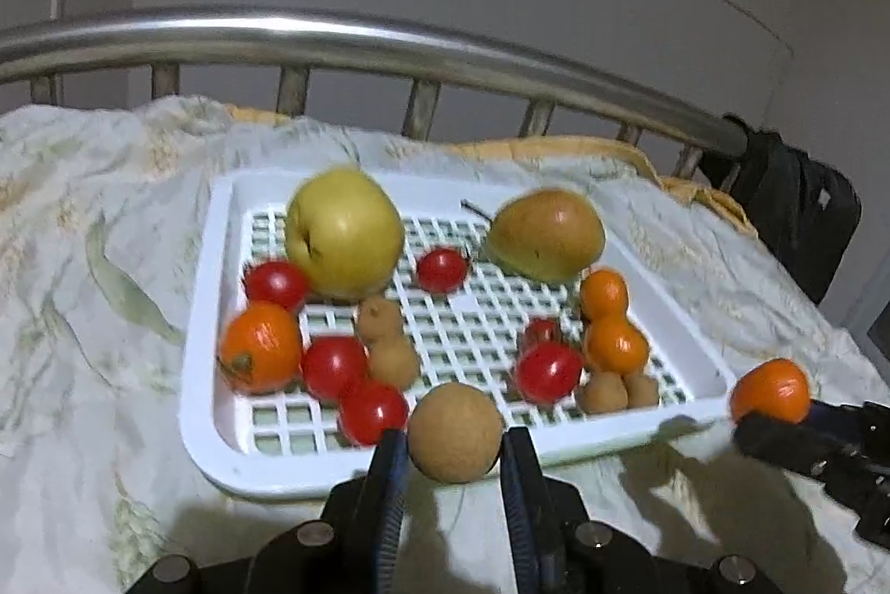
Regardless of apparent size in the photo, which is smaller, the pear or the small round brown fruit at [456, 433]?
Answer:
small round brown fruit
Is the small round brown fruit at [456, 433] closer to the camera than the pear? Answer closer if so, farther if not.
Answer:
closer
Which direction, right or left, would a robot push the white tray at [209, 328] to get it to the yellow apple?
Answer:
right
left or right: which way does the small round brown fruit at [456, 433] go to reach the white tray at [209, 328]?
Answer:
left
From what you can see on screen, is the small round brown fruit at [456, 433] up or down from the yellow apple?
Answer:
down
